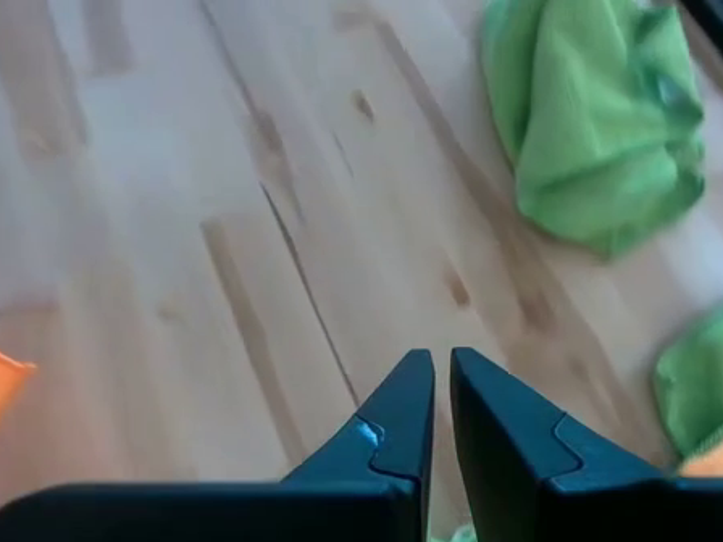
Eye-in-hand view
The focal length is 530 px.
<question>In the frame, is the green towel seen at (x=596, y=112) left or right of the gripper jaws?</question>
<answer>right</answer>
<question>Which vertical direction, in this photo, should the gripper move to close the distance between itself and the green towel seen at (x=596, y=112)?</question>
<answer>up</answer>
